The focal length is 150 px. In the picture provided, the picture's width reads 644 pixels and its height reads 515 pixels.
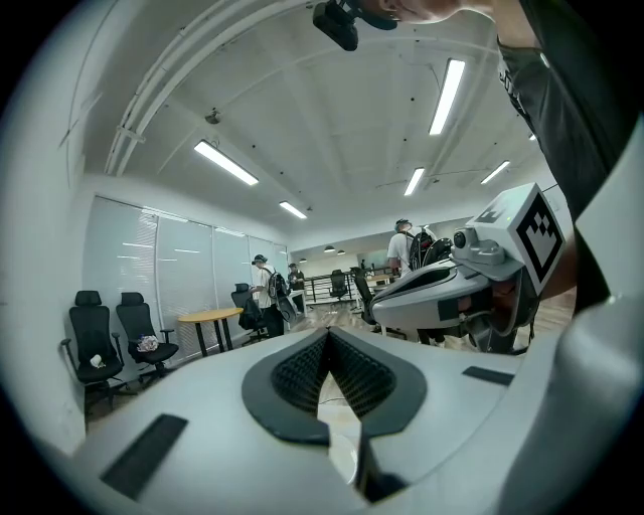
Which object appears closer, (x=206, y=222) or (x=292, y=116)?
(x=292, y=116)

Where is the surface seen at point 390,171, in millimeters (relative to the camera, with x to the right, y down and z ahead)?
(1839, -2313, 3687)

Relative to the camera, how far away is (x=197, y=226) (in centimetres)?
228.8

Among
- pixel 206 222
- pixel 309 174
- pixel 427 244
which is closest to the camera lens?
pixel 427 244

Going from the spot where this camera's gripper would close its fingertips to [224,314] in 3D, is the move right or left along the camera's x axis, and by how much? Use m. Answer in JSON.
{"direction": "left", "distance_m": 1.365}

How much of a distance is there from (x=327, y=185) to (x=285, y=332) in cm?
396.5

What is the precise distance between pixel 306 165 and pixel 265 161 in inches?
37.68

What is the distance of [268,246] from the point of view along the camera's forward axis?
439.2cm

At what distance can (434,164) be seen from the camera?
10.345 feet

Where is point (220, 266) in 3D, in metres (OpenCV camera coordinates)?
(-2.059, 0.216, 2.697)

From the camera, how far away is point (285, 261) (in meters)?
5.21

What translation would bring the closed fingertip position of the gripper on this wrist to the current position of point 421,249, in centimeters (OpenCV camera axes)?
(78.7, -9.7, 101.5)

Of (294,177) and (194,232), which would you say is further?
(294,177)

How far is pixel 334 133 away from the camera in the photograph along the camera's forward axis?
8.110ft

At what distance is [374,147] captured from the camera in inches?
112.59

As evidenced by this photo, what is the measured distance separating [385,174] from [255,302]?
453.6cm

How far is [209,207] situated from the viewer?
2.57 metres

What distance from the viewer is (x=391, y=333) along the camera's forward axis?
2.03 metres

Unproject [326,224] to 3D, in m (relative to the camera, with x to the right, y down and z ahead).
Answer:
(0.086, -1.064, 5.223)

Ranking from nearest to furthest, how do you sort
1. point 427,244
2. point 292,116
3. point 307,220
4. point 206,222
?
point 427,244, point 292,116, point 206,222, point 307,220

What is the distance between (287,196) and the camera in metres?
4.08

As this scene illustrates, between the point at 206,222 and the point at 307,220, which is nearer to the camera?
the point at 206,222

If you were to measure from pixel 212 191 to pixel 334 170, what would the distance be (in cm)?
288.5

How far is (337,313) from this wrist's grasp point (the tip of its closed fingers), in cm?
407.1

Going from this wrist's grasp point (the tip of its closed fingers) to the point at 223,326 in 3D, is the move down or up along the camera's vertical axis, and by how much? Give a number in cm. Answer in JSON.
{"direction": "down", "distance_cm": 96.2}

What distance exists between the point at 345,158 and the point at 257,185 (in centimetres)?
220.2

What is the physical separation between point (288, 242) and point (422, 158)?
194.77 inches
